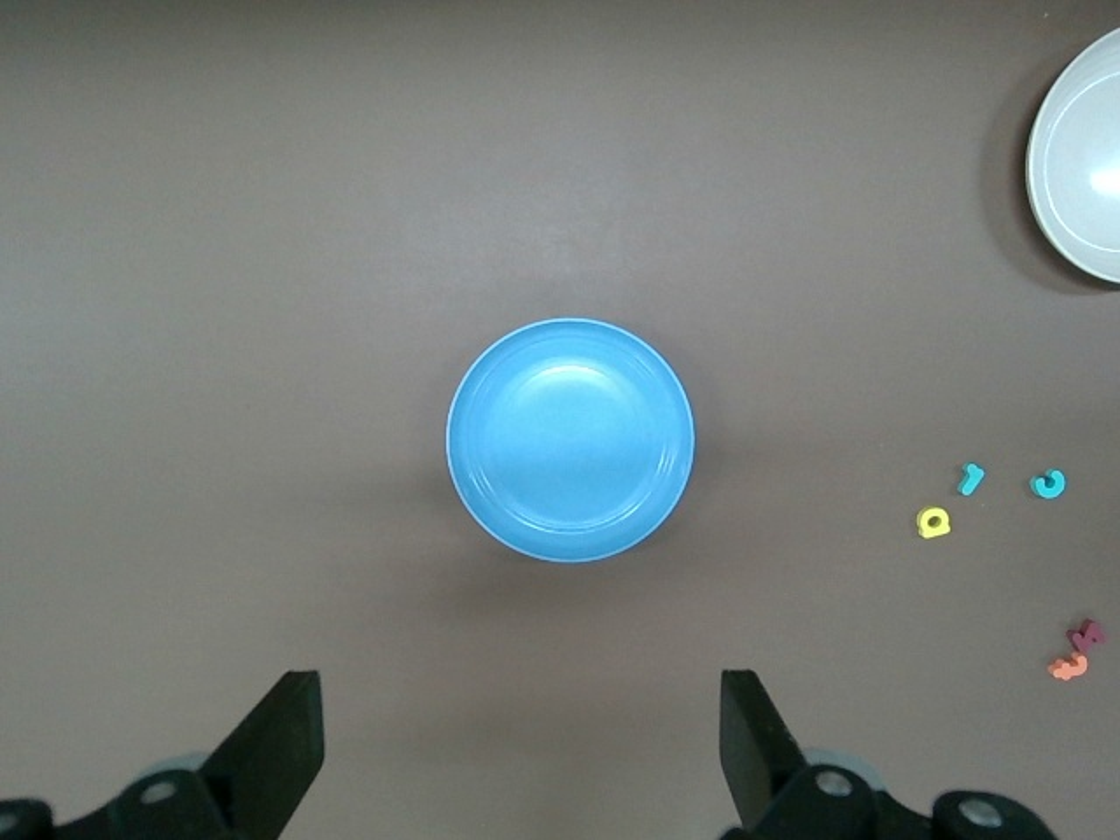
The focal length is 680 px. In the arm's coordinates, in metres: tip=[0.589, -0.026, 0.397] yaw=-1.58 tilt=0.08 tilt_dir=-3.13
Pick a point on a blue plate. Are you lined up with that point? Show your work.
Blue plate: pixel (571, 440)
Spot straight below the gripper: (552, 424)
Gap right in the picture ≈ 0.016 m
Gap up in the picture ≈ -0.014 m
Picture right, in the arm's axes = (cos(yaw), sin(yaw)) = (cos(-1.58), sin(-1.58)) = (-0.009, -1.000)
Picture up, in the arm's axes = (-sin(yaw), cos(yaw)) = (1.000, -0.009)
Move = gap right × picture right + gap up × picture up = 0.016 × (-0.009, -1.000) + (-0.014) × (1.000, -0.009) = (-0.014, -0.016) m
New position = tip + move = (0.589, -0.026) + (-0.014, -0.016) = (0.575, -0.042) m
Length of the move = √((-0.014)² + (-0.016)²) = 0.021 m
Lined up (within 0.02 m)? 0.021 ≥ 0.02, so no
